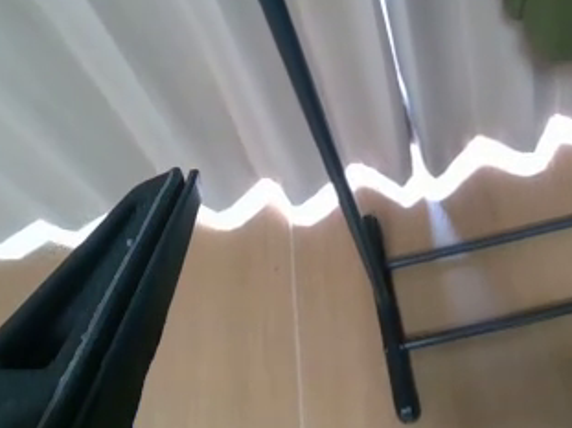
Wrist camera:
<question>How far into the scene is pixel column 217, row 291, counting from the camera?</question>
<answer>1170mm</answer>
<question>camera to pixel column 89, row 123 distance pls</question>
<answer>1011mm</answer>
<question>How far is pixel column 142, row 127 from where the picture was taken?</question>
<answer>1018mm</answer>
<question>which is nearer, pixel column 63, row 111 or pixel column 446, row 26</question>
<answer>Pixel column 446, row 26</answer>
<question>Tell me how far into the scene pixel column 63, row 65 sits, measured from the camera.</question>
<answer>906mm</answer>
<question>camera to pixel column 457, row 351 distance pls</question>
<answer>971mm</answer>
